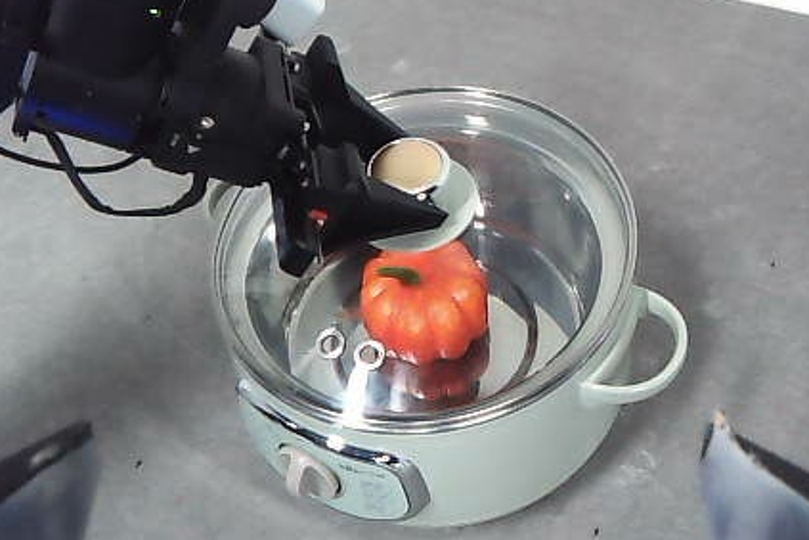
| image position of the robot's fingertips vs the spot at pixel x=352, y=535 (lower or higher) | higher |
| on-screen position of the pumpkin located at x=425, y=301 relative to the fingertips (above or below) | above |
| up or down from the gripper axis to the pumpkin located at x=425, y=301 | down |
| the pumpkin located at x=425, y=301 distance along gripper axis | 34.7 centimeters |
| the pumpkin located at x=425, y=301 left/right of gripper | right |
